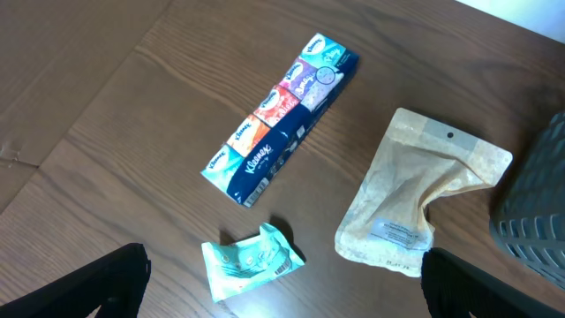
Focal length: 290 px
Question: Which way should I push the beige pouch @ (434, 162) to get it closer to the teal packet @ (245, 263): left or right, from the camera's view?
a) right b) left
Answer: b

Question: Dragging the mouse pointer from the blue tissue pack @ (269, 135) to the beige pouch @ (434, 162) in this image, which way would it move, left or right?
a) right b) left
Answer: a

